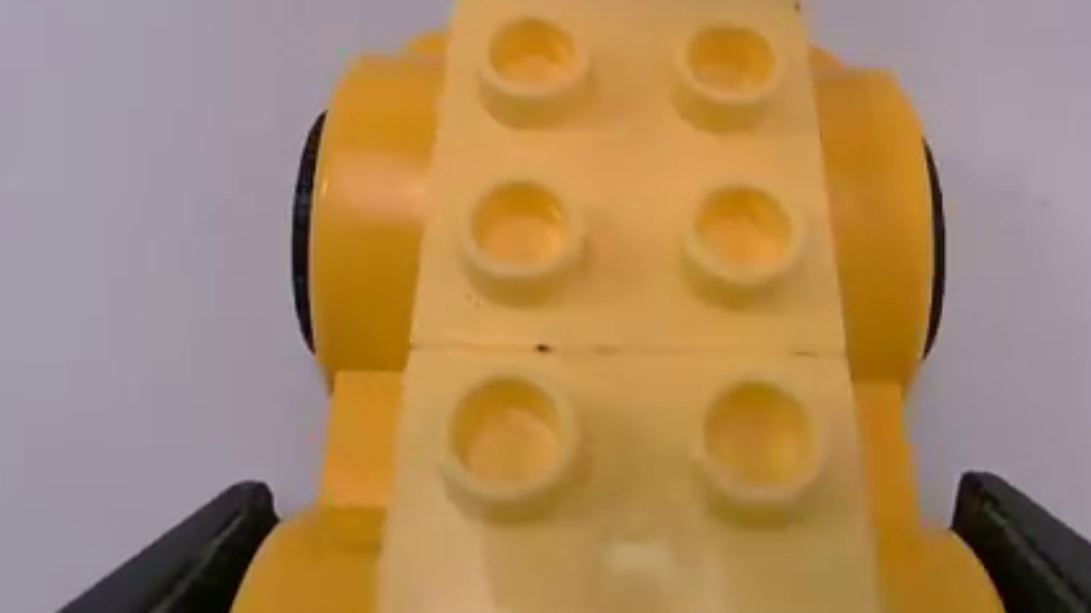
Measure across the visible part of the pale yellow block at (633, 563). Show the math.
Actual size ≈ 3.1 cm
Edge pixels: (379, 563), (875, 563)
Apparent size = 875 − 379 = 496 px
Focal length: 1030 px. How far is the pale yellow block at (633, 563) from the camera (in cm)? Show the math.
Depth = focal length × actual size / apparent size = 1030 × 3.1 / 496 = 6.4 cm
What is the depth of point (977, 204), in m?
0.127
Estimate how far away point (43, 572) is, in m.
0.100
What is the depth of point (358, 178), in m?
0.085
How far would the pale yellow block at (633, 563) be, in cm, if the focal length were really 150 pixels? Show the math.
Depth = focal length × actual size / apparent size = 150 × 3.1 / 496 = 0.9 cm
